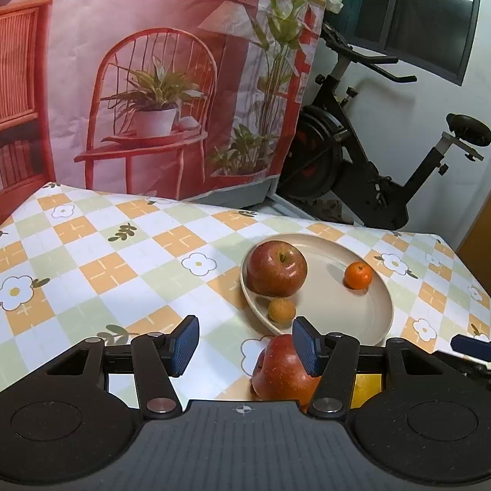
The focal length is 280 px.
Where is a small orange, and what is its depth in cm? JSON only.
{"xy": [358, 275], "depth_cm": 34.8}
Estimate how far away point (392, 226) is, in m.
1.171
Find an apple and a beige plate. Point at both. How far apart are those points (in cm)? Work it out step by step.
Apple: at (276, 268), depth ~ 29.0 cm
Beige plate: at (362, 314), depth ~ 32.7 cm
Offset in the image plane ~ 13.0 cm
Depth offset = 32.7 - 29.0 = 3.7 cm
Distance = sqrt(offset in the image plane**2 + depth offset**2) = sqrt(13.0**2 + 3.7**2) = 13.5 cm
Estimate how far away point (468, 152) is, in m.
0.792
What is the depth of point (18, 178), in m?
0.511
